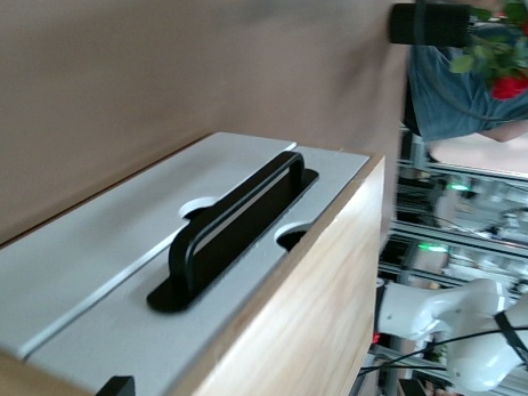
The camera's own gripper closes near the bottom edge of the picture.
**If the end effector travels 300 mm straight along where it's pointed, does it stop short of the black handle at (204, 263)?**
No.

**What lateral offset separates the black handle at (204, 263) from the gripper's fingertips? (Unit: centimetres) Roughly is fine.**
5 cm left.

